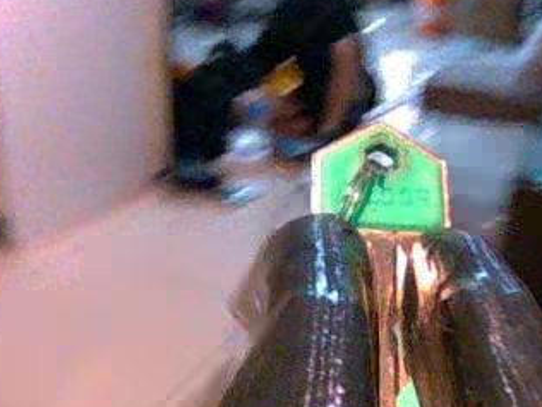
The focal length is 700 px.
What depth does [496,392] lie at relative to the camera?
0.205 ft

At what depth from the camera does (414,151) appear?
11.2cm

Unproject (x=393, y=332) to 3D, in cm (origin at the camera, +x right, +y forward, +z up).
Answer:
(1.7, 9.5, -1.8)

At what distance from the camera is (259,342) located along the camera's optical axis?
0.239ft

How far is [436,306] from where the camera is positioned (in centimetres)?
8.0

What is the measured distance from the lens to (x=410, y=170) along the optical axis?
0.110 metres

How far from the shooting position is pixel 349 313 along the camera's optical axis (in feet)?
0.244

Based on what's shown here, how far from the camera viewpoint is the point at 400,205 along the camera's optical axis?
10.8cm

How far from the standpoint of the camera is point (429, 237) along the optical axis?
95mm

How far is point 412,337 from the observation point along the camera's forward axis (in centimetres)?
8.7
